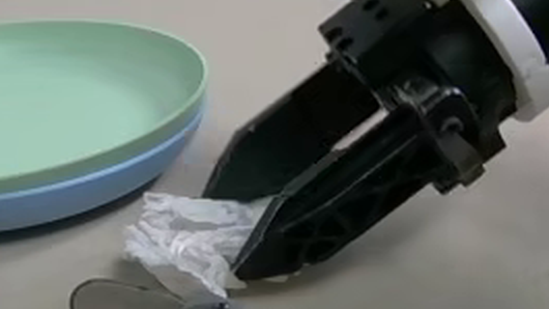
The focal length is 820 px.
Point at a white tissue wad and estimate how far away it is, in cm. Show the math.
Position in the image: (185, 241)
Endpoints: (124, 241), (240, 247)
Apparent span = √((240 − 124)² + (247 − 241)²) = 116 px
Real span ≈ 3.7 cm
Depth = focal length × real span ÷ apparent span = 820 × 3.7 ÷ 116 = 26.2 cm
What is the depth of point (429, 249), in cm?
30.1
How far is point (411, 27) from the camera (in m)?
0.249
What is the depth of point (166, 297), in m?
0.252
